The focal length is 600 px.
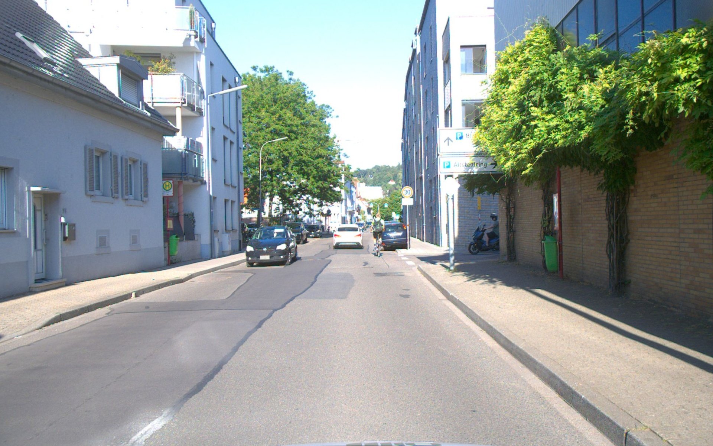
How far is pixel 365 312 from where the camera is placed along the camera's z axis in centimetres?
1085

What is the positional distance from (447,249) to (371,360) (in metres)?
22.4

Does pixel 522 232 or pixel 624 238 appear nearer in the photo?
pixel 624 238

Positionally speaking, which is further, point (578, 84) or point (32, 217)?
point (32, 217)

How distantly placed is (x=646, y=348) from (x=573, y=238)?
22.0 ft

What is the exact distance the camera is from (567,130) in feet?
28.1

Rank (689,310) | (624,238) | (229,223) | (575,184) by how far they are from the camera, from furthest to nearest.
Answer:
1. (229,223)
2. (575,184)
3. (624,238)
4. (689,310)

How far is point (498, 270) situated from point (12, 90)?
12.2 m

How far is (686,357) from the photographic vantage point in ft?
19.7

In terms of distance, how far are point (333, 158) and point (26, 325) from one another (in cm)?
5321

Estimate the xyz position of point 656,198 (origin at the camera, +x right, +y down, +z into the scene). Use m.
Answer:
(4.45, -0.31, 9.08)

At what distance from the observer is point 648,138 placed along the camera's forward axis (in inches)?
326

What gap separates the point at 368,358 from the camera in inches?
286

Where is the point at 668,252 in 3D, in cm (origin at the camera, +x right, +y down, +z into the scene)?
(451, 46, 884)

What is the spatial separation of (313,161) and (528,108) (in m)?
46.8

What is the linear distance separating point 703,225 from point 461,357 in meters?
3.63

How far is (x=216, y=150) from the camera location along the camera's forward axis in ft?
95.2

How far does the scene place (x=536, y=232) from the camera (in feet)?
52.9

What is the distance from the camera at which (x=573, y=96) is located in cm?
819

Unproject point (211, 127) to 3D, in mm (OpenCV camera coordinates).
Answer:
(-7029, -4069, 27848)

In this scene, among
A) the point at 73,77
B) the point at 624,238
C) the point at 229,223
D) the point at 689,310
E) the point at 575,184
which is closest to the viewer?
the point at 689,310

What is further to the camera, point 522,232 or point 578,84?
point 522,232

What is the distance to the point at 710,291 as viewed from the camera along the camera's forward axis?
25.3 feet
